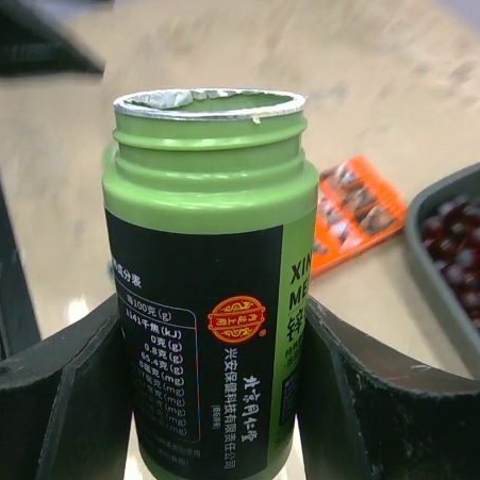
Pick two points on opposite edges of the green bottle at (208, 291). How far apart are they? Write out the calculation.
Real span: about 4.4 cm
Opposite edges: (117, 291), (307, 291)
Apparent span = 307 - 117 = 190 px
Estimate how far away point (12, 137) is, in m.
0.56
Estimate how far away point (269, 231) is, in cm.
8.1
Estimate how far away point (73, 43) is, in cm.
29.7
